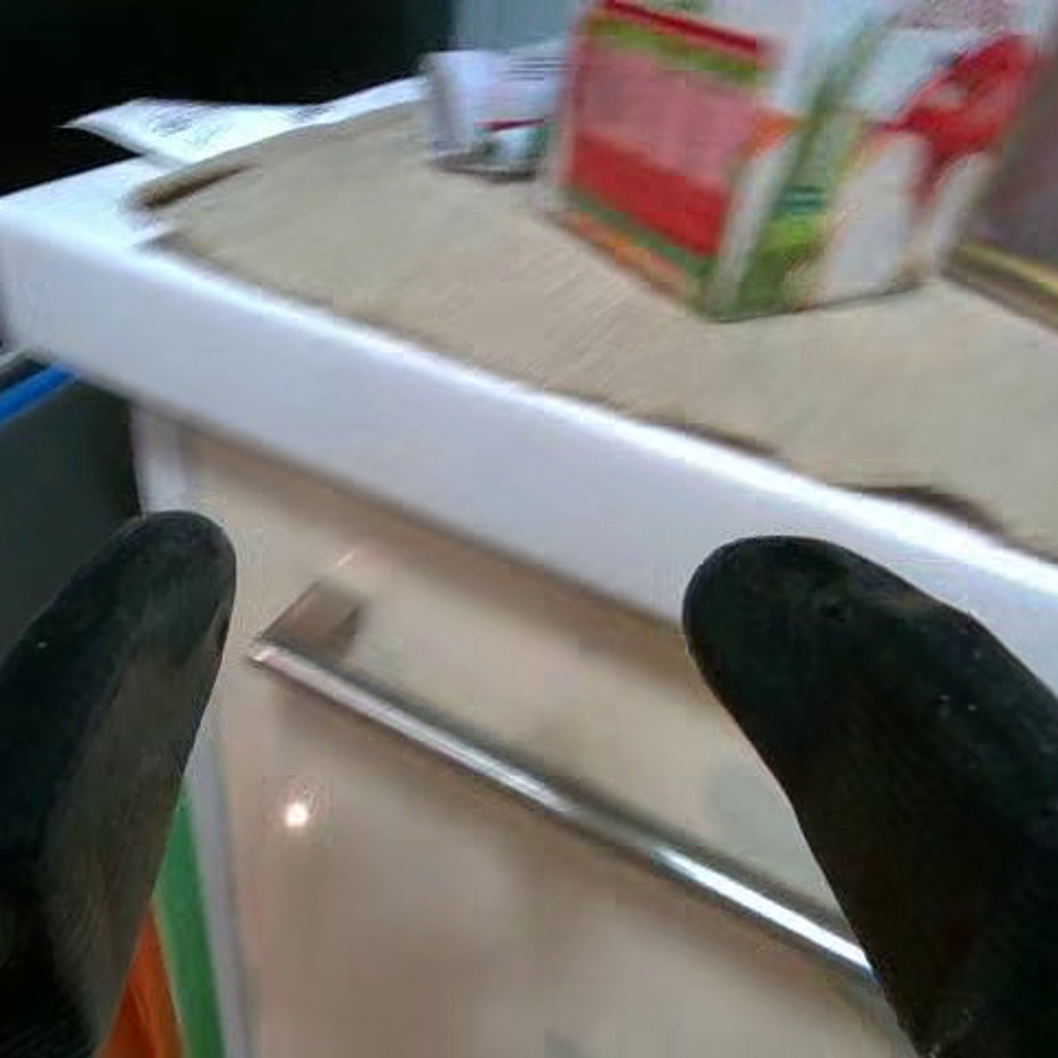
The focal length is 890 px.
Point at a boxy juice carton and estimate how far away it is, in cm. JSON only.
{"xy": [779, 155], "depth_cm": 16.2}
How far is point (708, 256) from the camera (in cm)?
18.0
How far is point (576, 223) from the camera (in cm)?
21.4
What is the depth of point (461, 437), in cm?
16.2
